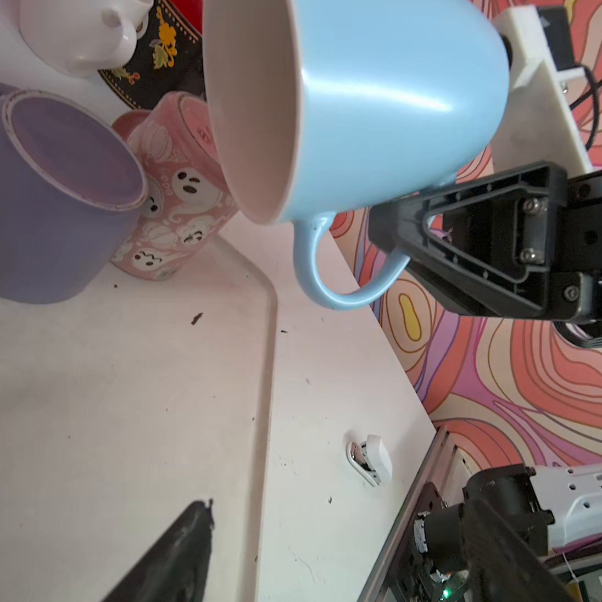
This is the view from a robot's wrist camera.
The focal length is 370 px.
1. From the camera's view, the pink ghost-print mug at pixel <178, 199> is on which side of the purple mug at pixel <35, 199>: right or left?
Right
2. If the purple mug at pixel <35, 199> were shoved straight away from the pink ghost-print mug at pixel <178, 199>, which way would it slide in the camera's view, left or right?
Left
